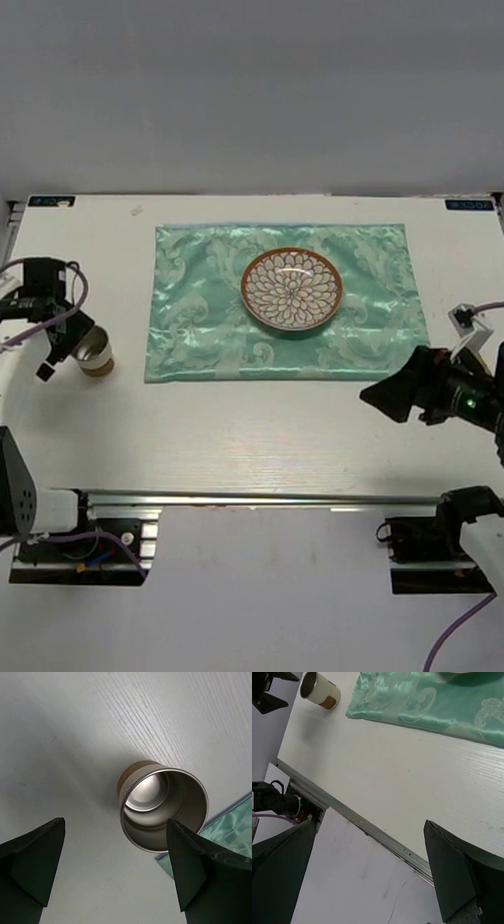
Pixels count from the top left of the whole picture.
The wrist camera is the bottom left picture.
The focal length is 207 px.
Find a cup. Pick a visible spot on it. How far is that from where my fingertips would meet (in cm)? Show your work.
Where the fingertips would meet: at (114, 823), depth ≈ 14.9 cm
Cup: at (162, 806), depth ≈ 25.2 cm
Ahead = object depth - fingertip depth = 25.2 - 14.9 = 10.3 cm
Right of the fingertips ≈ 5.5 cm
Down from the fingertips ≈ -0.9 cm
Straight-line distance = sqrt(ahead^2 + right^2 + down^2) = sqrt(10.3^2 + 5.5^2 + (-0.9)^2) = 11.7 cm
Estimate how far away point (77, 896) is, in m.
0.291
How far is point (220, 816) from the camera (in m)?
0.274
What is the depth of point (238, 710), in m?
0.235
